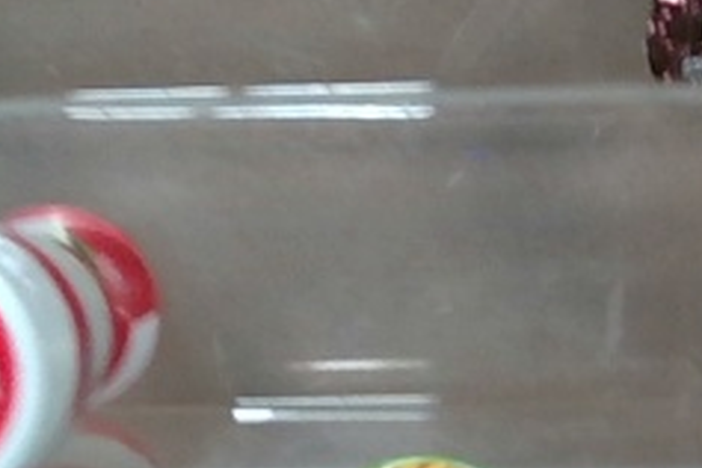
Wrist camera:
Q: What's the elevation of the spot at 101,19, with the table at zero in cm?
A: 0.0 cm
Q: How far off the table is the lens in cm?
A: 37.2 cm
